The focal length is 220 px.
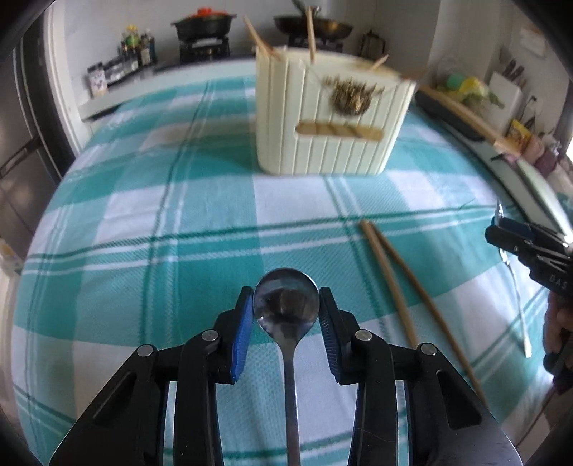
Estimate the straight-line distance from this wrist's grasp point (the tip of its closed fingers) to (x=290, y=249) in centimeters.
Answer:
5.7

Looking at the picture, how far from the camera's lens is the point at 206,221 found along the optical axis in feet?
0.633

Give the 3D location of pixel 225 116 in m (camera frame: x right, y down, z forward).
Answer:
(-0.102, -0.208, 0.331)

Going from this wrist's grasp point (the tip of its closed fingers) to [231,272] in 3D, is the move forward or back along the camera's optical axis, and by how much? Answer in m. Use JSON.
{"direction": "forward", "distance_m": 0.035}

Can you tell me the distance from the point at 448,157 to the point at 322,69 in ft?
1.125

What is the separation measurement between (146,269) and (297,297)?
0.132 meters

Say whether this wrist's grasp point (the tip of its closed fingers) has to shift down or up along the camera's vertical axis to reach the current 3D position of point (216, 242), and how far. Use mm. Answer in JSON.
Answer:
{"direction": "up", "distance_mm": 31}

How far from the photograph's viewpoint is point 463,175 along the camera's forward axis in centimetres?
29.5

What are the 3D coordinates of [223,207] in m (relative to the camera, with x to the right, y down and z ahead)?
(-0.058, -0.029, 0.204)

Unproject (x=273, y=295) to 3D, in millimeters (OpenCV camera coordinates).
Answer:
(-6, 29, 110)

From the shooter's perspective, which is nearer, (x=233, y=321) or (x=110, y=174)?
(x=233, y=321)

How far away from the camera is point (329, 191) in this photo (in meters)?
0.228

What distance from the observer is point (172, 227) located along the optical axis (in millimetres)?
186

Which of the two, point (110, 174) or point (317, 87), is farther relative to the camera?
point (110, 174)

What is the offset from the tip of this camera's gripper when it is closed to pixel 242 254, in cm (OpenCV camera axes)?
(-3.4, -2.1, 4.5)

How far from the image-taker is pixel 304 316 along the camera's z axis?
10.6 centimetres

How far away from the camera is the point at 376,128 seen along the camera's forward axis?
0.196m

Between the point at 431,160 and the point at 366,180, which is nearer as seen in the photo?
the point at 366,180

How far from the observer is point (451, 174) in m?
0.289

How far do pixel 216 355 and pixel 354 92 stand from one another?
0.213m

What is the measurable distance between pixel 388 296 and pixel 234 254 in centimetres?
12.9

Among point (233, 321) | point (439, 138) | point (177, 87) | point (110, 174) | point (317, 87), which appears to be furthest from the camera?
point (177, 87)

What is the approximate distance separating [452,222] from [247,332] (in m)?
0.266

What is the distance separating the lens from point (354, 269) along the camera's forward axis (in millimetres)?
174

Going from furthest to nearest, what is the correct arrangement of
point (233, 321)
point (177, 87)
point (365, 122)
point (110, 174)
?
1. point (177, 87)
2. point (110, 174)
3. point (365, 122)
4. point (233, 321)

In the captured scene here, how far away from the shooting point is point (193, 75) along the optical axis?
440 mm

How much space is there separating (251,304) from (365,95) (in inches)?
7.69
